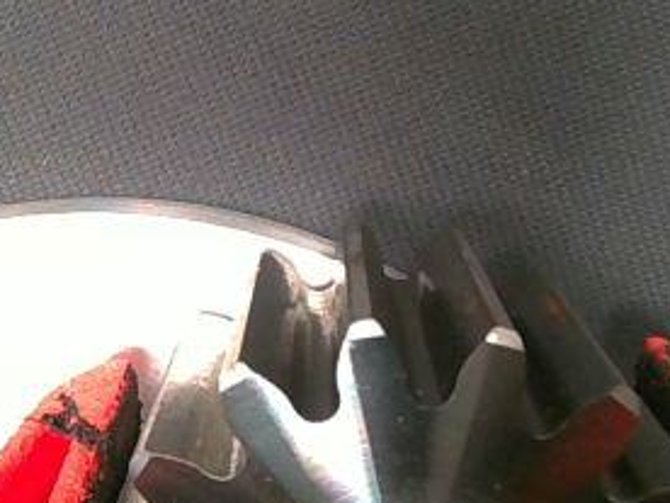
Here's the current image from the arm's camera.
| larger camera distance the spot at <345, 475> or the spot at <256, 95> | the spot at <256, 95> |
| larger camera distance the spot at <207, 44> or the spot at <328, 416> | the spot at <207, 44> |
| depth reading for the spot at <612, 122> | 4.1 in |
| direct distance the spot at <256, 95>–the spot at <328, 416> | 1.7 in |
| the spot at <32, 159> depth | 4.1 in |
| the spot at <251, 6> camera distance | 3.9 in |
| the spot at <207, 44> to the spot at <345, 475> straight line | 2.0 in |
